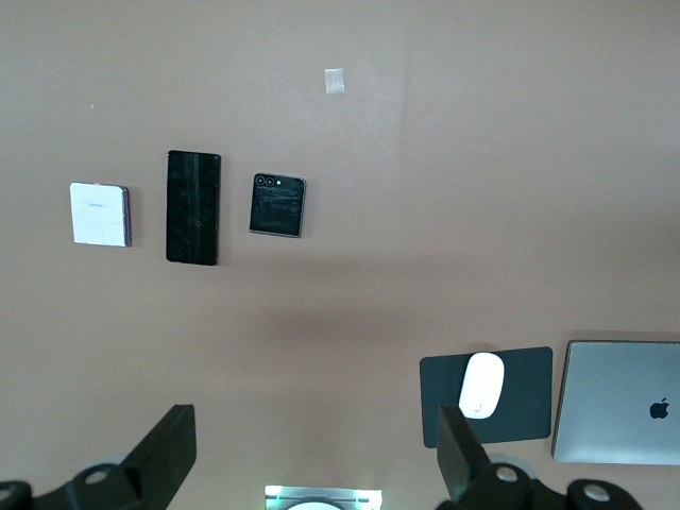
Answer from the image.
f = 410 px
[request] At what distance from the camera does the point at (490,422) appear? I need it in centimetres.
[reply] 66.1
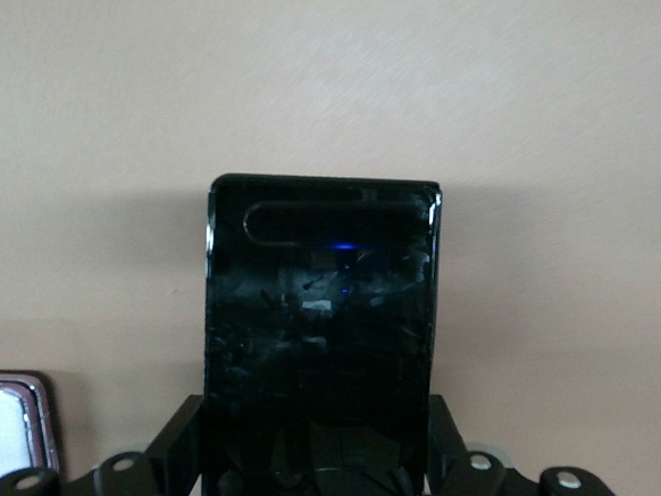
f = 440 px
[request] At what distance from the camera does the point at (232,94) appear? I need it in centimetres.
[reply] 16.9
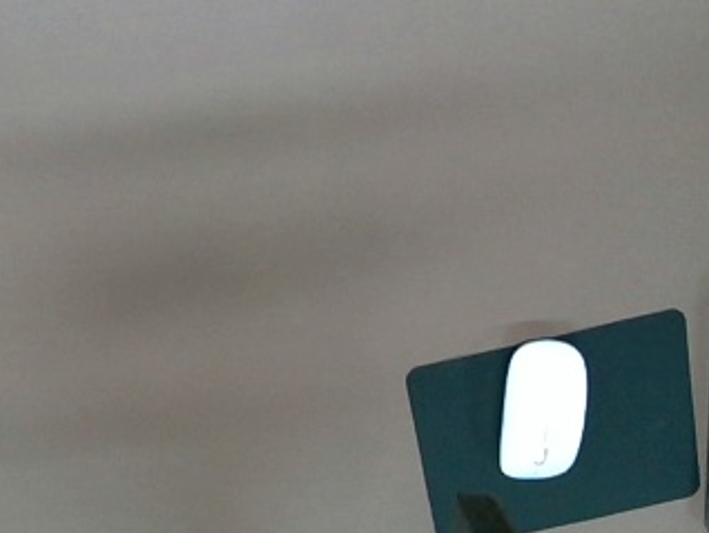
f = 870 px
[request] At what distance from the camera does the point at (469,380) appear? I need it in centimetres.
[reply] 65.4
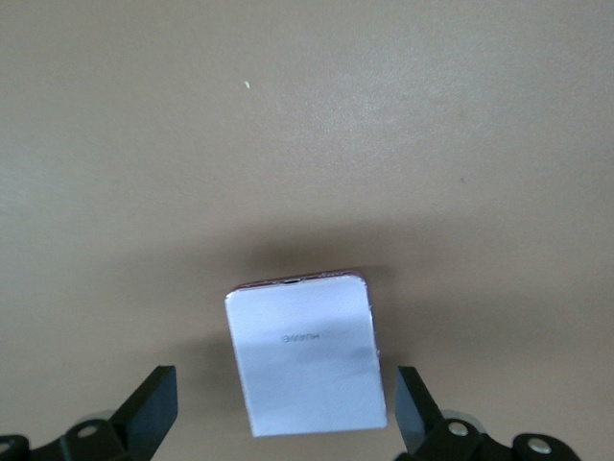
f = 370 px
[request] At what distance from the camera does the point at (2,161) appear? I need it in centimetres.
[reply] 20.7
